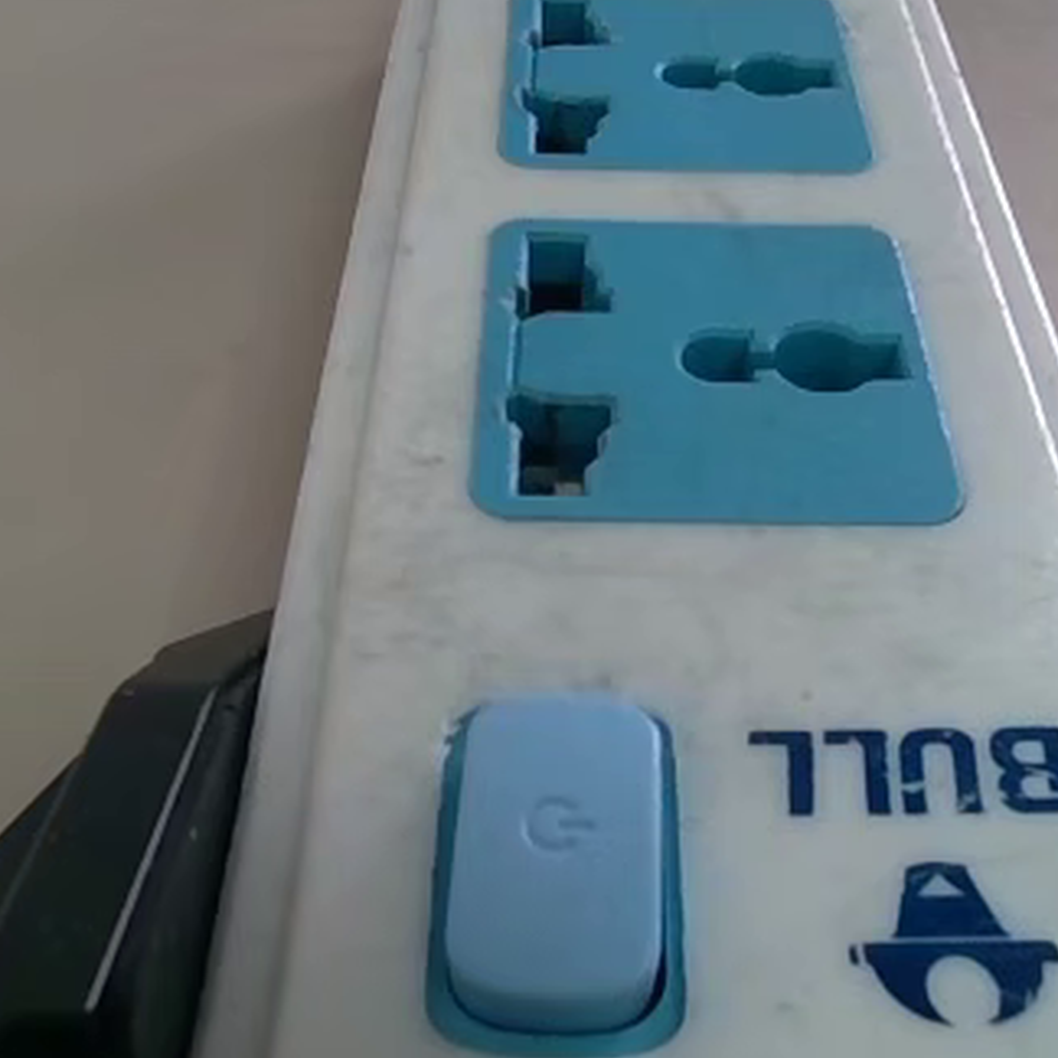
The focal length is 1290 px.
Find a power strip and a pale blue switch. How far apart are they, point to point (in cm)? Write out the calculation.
Power strip: pixel (742, 915), depth: about 6.9 cm
Pale blue switch: pixel (553, 922), depth: about 6.5 cm
Gap in the image plane: about 1.0 cm
Depth gap = 6.9 - 6.5 = 0.4 cm
Straight-line distance = sqrt(gap in the image plane^2 + depth gap^2) = sqrt(1.0^2 + 0.4^2) = 1.1 cm
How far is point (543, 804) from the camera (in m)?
0.069
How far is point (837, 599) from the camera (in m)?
0.082
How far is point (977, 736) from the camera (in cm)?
7.5
